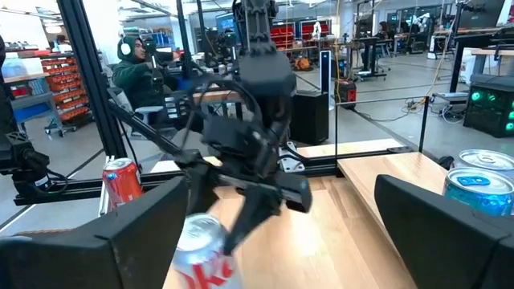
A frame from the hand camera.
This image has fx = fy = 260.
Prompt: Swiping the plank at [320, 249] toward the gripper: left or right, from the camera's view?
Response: left

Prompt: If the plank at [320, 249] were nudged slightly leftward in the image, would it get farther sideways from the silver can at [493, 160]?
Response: yes

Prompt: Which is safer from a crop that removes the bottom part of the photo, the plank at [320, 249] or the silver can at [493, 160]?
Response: the silver can

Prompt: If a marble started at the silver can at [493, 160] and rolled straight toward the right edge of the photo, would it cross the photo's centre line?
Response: no

